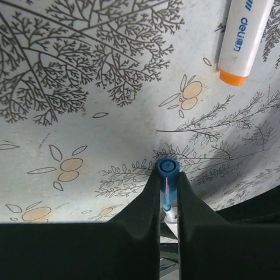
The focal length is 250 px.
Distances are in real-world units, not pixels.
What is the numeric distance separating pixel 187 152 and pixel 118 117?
0.061m

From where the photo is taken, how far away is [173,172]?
0.447ft

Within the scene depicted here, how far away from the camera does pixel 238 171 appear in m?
0.216

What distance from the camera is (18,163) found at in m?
0.098

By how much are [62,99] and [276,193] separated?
0.153 meters

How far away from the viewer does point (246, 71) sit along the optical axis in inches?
3.62

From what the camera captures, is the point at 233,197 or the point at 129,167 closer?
the point at 129,167

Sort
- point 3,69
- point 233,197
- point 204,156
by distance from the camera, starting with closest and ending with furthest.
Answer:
1. point 3,69
2. point 204,156
3. point 233,197

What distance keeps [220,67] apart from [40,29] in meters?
0.065

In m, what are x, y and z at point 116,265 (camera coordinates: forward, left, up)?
(0.036, 0.003, -0.018)

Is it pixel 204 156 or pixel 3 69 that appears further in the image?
pixel 204 156

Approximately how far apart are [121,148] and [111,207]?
5.6 centimetres

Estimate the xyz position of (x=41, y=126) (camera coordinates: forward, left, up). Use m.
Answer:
(0.090, 0.033, 0.004)

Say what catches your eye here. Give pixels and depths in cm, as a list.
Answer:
- blue cap (167, 168): 13.9 cm
- orange-ended pen (242, 35): 8.2 cm

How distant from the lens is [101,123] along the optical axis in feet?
0.330

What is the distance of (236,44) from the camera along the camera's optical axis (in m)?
0.085

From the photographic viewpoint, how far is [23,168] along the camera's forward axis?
10.1cm

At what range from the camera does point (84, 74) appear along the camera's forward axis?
8.1cm
